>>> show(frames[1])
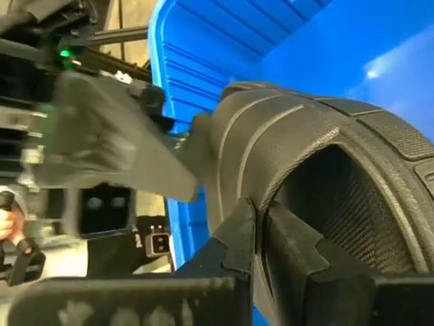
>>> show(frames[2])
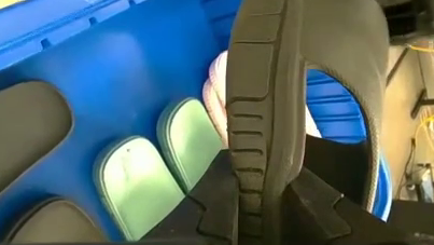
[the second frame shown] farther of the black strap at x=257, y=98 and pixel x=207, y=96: pixel x=207, y=96
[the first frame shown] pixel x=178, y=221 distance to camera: 31.9 centimeters
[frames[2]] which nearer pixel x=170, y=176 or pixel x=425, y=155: pixel x=170, y=176
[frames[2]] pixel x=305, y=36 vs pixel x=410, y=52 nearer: pixel x=305, y=36
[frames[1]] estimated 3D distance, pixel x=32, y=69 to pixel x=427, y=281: 16.6 centimeters
